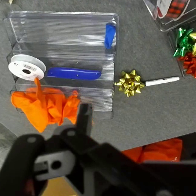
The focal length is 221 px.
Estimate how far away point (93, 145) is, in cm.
10.0
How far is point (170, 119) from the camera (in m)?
0.68
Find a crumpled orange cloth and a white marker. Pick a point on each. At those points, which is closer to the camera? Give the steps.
Crumpled orange cloth: pixel (48, 109), depth ≈ 50.4 cm
White marker: pixel (161, 81), depth ≈ 58.0 cm
Compare the depths: 50.4 < 58.0
Closer to the camera: crumpled orange cloth
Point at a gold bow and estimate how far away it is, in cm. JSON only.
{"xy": [130, 83], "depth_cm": 57.5}
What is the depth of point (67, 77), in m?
0.55
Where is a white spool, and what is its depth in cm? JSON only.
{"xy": [22, 70], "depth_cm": 51.8}
